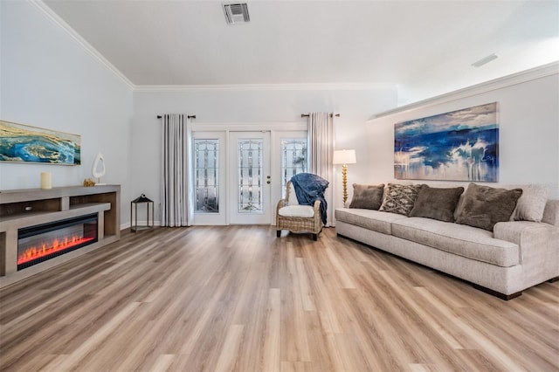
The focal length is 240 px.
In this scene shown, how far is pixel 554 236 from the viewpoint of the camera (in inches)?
87.0

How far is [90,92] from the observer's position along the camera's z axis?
3.70 meters

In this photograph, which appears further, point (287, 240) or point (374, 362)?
point (287, 240)

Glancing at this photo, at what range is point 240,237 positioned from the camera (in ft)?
13.3

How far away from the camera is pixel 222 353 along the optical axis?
1.37 metres

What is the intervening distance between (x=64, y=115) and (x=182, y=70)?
1903mm

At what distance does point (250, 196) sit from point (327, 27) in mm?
3274

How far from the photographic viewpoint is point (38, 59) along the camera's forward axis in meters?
2.80

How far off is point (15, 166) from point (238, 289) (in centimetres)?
279

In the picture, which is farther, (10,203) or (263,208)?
(263,208)

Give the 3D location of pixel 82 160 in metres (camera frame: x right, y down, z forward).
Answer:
(-2.98, -0.39, 3.58)

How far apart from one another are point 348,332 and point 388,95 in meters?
4.76

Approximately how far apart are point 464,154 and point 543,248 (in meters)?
1.58

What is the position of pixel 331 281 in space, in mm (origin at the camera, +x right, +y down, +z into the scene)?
(510, 939, 2326)

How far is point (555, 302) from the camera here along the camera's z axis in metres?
1.94

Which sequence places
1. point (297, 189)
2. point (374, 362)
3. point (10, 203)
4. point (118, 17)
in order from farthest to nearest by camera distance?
point (297, 189), point (118, 17), point (10, 203), point (374, 362)

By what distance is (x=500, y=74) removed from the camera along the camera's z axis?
4.33 meters

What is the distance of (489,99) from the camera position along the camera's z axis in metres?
3.08

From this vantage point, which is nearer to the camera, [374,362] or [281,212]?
[374,362]

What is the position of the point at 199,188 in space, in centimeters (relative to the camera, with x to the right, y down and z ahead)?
(-171, 5, 508)

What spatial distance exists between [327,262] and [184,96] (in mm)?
4356

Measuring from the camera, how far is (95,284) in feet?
7.39

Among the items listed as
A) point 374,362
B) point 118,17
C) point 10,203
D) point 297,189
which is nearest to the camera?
point 374,362
